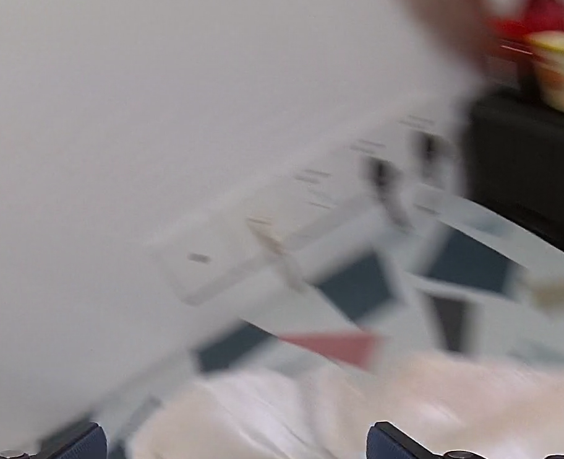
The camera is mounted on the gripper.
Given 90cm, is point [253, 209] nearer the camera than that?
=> yes
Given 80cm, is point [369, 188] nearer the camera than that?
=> yes
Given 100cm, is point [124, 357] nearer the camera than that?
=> yes
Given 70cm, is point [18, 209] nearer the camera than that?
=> yes
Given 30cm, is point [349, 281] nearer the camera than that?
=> no
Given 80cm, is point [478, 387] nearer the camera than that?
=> yes
